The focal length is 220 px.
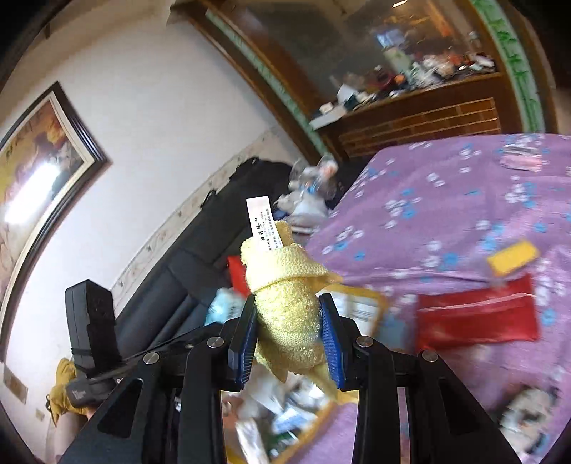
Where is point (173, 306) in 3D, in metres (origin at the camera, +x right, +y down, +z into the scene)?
(-0.603, 0.324, 1.019)

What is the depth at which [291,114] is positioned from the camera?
1.429m

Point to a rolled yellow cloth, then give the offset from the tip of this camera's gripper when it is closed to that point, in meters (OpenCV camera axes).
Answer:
[285,303], offset (-0.002, -0.008, -0.025)

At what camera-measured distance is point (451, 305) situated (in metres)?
0.211

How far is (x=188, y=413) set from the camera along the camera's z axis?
42 millimetres

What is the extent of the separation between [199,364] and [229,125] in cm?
173.5

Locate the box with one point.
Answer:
(314,418)

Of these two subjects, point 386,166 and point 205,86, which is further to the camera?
point 205,86

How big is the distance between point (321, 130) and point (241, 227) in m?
0.789

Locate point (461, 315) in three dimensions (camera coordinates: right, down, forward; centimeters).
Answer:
(20.7, 8.4, 19.1)

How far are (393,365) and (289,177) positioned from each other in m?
1.315

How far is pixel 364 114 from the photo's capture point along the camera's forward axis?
967mm

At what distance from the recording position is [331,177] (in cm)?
111.6

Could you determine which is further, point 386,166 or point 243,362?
point 386,166

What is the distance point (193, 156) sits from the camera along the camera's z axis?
1331 mm

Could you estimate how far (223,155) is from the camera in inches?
57.31

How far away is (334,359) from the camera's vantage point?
7.5cm

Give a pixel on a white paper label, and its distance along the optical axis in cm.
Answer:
(262,224), 12.7 cm

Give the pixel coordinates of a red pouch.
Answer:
[474,317]

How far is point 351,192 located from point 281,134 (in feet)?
4.652
